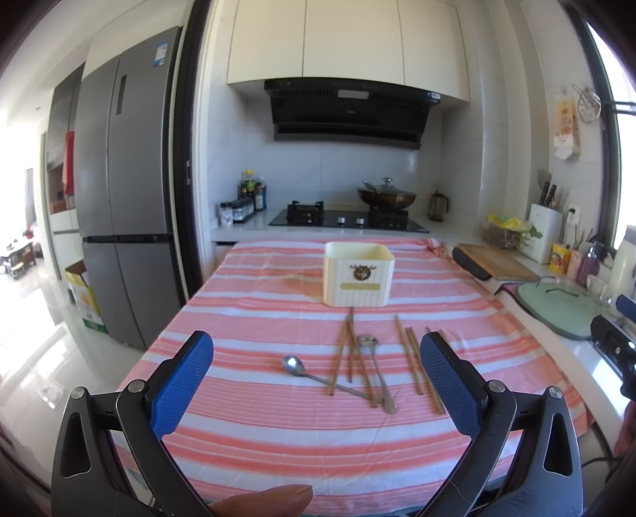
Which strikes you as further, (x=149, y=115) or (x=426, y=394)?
(x=149, y=115)

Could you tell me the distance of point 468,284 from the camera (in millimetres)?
671

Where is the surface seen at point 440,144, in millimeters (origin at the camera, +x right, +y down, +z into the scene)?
(817, -779, 1326)

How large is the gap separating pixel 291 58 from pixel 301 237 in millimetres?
890

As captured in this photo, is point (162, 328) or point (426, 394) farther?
point (162, 328)

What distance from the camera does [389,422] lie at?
28.2cm

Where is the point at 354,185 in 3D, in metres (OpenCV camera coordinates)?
(0.241, -0.485, 1.468)

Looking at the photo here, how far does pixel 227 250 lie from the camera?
1.048m

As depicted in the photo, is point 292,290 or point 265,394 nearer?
point 265,394

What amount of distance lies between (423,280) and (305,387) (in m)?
0.529

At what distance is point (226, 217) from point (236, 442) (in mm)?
955

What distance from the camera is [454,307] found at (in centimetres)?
56.6

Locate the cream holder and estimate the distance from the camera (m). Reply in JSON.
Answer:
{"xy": [359, 275], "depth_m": 0.545}

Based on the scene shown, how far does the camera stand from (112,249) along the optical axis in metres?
0.998

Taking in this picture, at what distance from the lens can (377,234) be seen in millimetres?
1004

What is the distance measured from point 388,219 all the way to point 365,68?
30.69 inches

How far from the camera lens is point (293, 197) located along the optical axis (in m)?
1.507

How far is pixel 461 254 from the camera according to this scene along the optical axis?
2.620ft
